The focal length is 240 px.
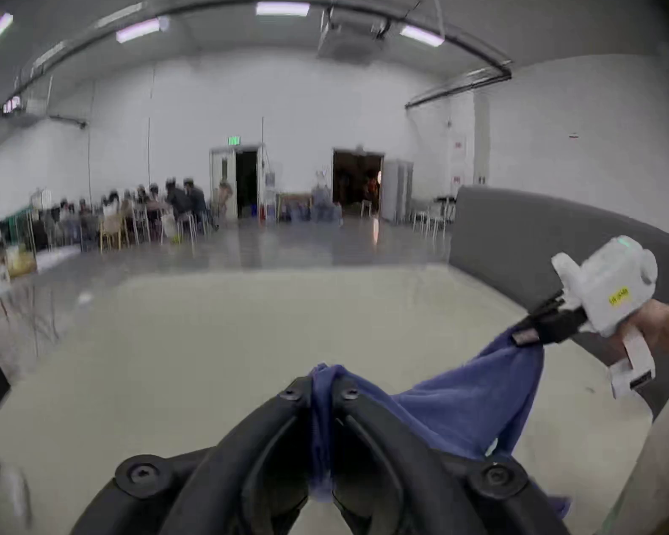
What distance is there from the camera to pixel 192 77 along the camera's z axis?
15.271 ft

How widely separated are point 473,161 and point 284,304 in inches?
310.04

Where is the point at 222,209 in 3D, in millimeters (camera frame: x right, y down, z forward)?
(-2632, -1403, 5216)

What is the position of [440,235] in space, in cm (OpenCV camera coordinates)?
(260.9, -79.8, 555.1)

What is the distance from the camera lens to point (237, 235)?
4592 millimetres

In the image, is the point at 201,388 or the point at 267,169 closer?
the point at 201,388

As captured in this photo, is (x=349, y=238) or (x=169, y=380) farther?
(x=349, y=238)

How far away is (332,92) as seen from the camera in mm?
5889

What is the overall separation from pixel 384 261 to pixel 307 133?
192.82 inches

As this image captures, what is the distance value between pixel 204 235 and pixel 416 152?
677.3 cm

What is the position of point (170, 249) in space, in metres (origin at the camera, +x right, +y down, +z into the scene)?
(-2.884, -0.342, 3.597)

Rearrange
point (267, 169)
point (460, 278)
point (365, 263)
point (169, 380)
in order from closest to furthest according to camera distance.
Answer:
point (169, 380) → point (460, 278) → point (365, 263) → point (267, 169)

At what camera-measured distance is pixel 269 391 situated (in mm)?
505

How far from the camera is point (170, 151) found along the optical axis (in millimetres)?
5267

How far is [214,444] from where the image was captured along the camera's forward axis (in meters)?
0.346

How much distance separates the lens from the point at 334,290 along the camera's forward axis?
1065mm

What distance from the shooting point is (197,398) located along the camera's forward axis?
0.449m

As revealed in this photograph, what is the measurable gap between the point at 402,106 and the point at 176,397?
28.209 ft

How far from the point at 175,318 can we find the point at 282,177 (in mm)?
6360

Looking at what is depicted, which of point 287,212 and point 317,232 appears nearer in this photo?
point 317,232

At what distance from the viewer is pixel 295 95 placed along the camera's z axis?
569.0 cm

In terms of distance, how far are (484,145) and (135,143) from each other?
35.115ft

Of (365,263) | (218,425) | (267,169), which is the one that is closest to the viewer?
(218,425)
